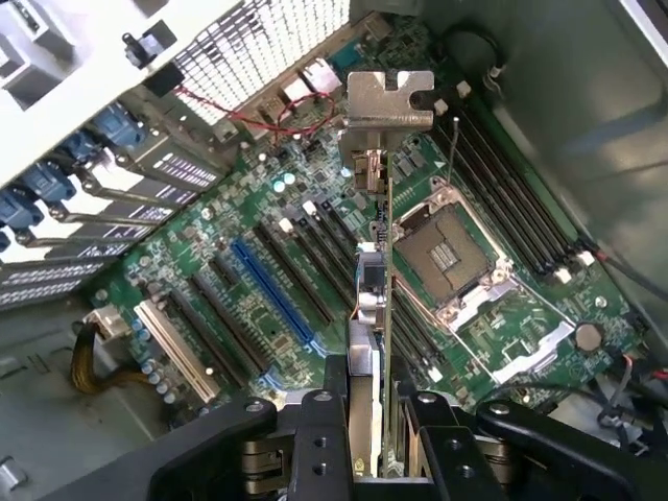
[request] How far into the scene is the CPU socket seen at (445, 245), counting from the camera?
A. 0.18 m B. 0.10 m C. 0.06 m D. 0.30 m
[reply] D. 0.30 m
[request] Depth check: which is nearer the camera, pixel (254, 463) or pixel (19, 170)?
A. pixel (19, 170) B. pixel (254, 463)
[reply] B. pixel (254, 463)
[request] Let me check the distance from the motherboard seen at (260, 271) to the CPU socket seen at (445, 245).
A. 0.14 m B. 0.09 m
[reply] A. 0.14 m
[request] How far does the camera sit from the motherboard seen at (260, 271)?
A. 0.30 m B. 0.14 m
[reply] A. 0.30 m
[request] How much distance lies between pixel (577, 142) and pixel (254, 463), point to point?
A. 0.52 m B. 0.36 m C. 0.25 m
[reply] C. 0.25 m
[request] As seen in the photo, which lies farther from the camera: pixel (577, 142) or pixel (99, 45)?
A. pixel (577, 142) B. pixel (99, 45)
[reply] B. pixel (99, 45)
[request] Quick one: depth of pixel (613, 114)?
A. 0.07 m B. 0.14 m C. 0.10 m D. 0.20 m
[reply] D. 0.20 m
